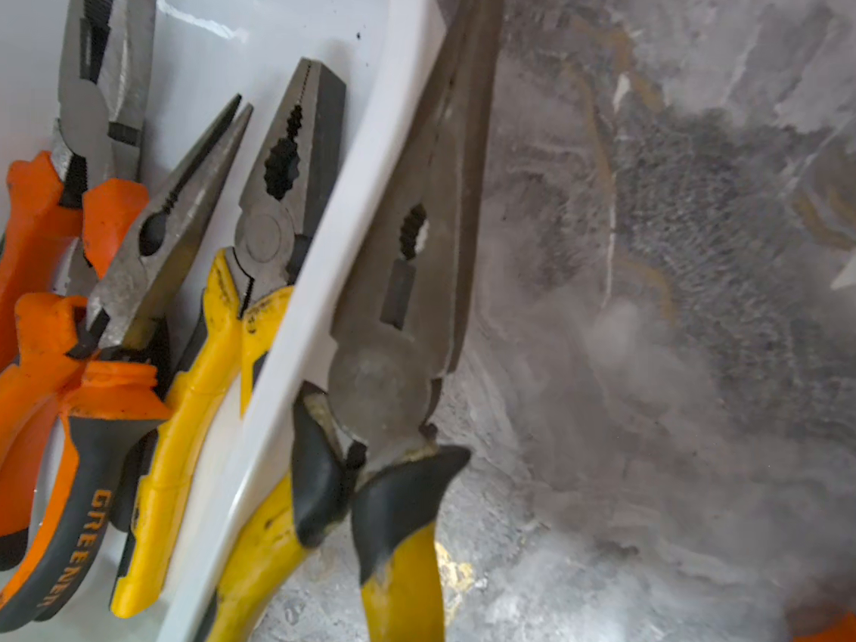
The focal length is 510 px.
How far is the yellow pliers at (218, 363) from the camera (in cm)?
14.4
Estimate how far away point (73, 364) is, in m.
0.162
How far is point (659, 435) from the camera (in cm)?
12.0
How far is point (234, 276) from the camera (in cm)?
14.6
